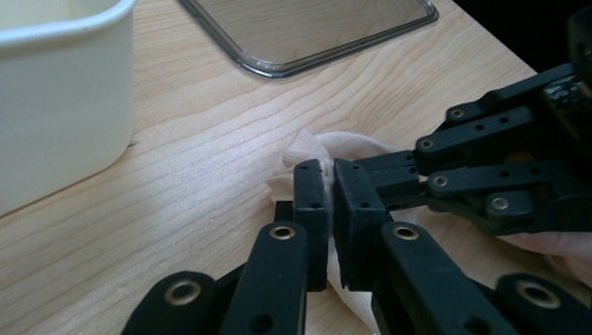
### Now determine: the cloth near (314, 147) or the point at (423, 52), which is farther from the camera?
the point at (423, 52)

